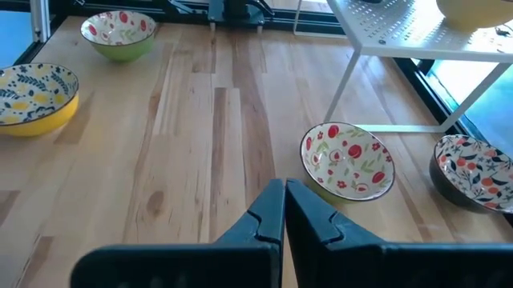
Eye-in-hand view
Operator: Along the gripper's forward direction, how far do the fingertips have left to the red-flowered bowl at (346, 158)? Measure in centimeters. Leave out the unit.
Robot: 25.0
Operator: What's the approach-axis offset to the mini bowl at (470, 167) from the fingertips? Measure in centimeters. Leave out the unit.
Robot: 25.3
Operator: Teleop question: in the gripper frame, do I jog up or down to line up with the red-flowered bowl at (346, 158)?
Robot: down
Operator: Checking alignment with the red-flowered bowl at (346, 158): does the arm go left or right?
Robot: right
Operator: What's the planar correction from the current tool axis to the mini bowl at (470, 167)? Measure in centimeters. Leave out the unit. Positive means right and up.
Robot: [+30.2, -11.2]
